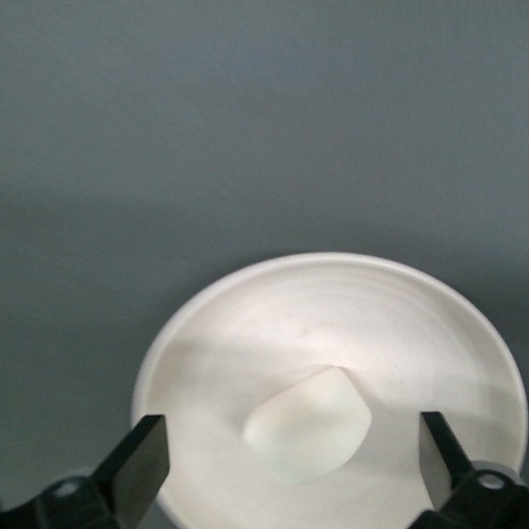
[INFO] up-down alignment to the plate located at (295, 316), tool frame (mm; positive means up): +35
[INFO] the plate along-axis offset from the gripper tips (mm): 72
